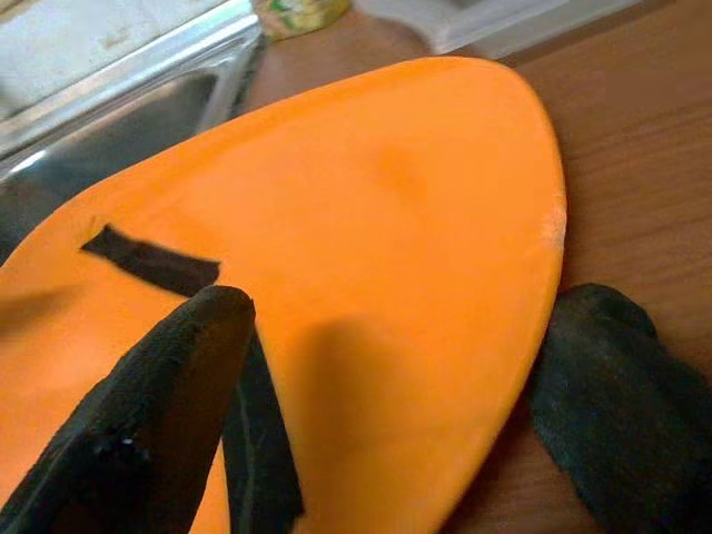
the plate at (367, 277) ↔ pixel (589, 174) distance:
7.1 cm
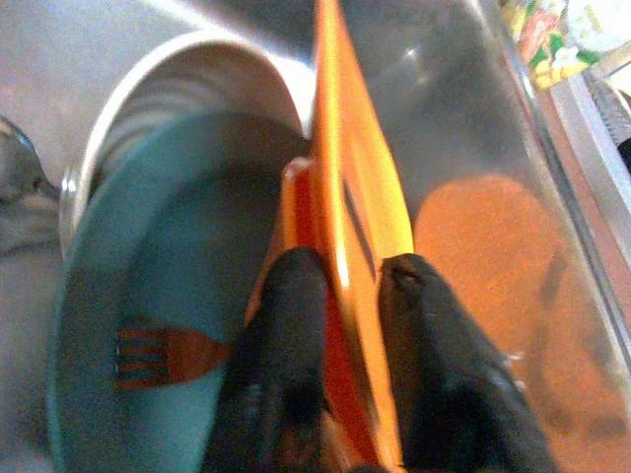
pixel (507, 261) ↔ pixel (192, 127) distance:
21.2 cm
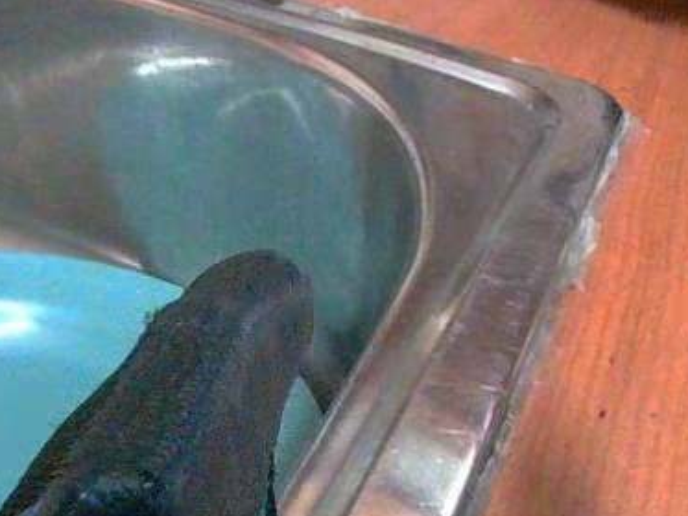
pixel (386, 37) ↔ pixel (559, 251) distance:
12.1 cm
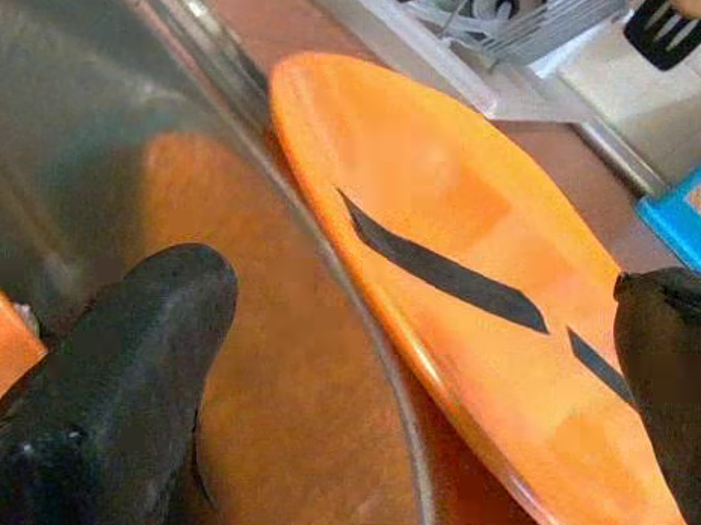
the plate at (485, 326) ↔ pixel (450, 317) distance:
2.1 cm
